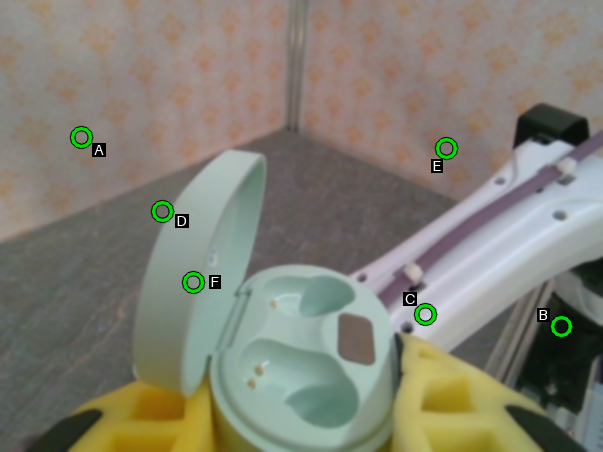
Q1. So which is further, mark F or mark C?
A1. mark C

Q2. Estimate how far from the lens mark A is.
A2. 662mm

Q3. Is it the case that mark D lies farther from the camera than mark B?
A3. yes

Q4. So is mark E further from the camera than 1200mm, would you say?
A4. no

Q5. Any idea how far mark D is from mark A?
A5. 190mm

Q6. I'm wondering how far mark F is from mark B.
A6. 580mm

